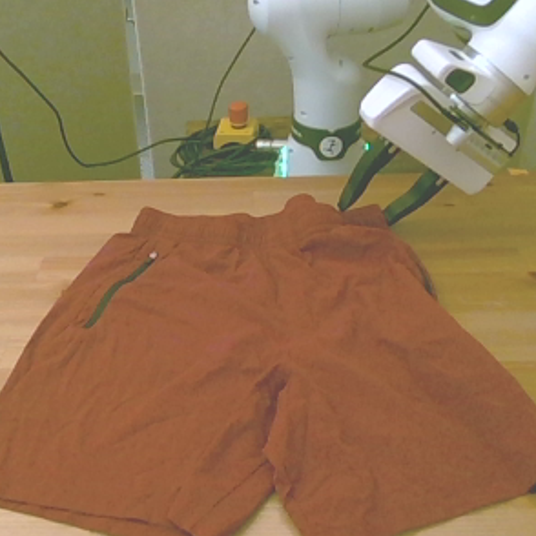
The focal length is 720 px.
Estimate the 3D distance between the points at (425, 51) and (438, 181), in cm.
16.3
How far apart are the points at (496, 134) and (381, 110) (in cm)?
15.5
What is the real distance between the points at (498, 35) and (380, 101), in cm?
13.6
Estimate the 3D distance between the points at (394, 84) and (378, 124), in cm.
4.4
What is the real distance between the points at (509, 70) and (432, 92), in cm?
7.9
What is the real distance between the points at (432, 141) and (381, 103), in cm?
8.5
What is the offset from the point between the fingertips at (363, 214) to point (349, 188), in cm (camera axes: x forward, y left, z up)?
-3.1, 2.3, 2.9
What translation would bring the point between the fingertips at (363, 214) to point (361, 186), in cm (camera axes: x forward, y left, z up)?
-4.0, 1.0, 3.0
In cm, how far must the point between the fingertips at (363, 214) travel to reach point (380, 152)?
9.3
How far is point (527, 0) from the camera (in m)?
0.717
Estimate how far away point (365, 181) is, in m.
0.807
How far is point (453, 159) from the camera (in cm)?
80.9
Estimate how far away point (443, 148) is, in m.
0.796
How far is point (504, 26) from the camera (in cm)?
73.0
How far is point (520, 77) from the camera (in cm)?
73.2
